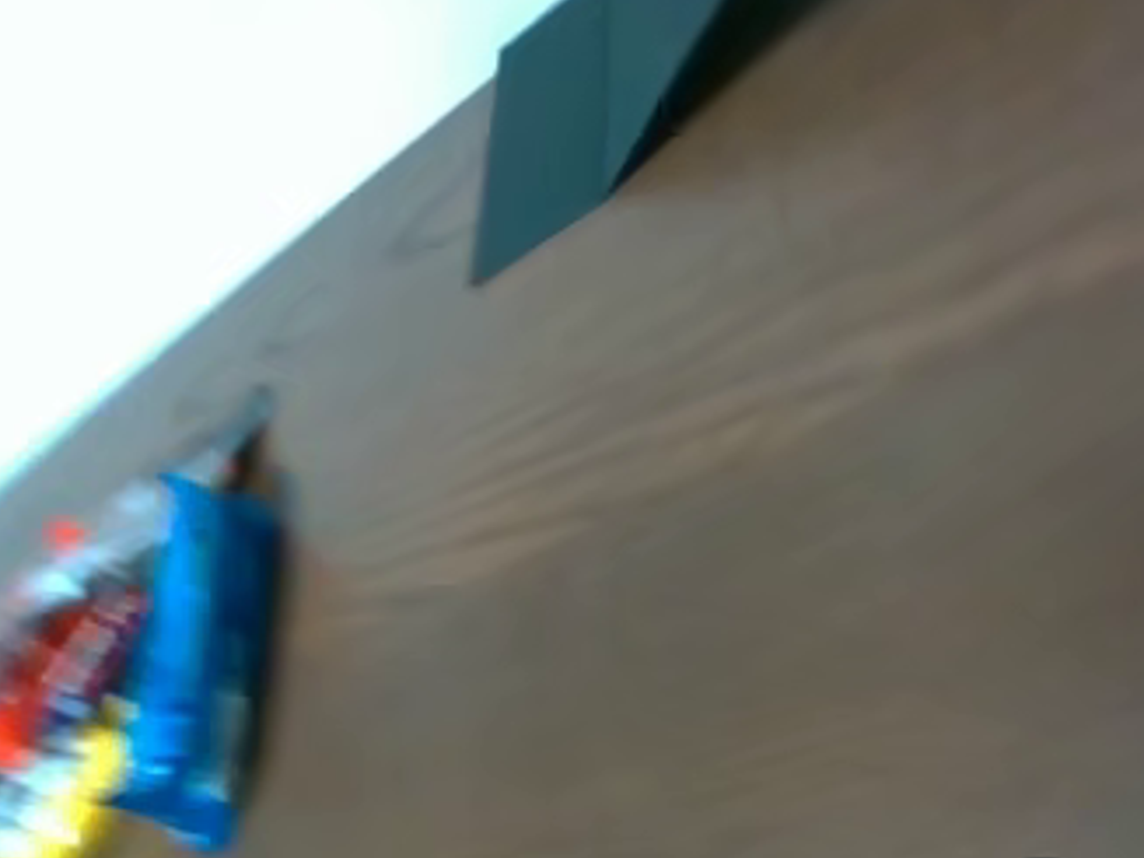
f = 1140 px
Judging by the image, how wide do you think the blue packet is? I'd estimate 0.051 m.
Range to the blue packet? It's about 0.469 m away.
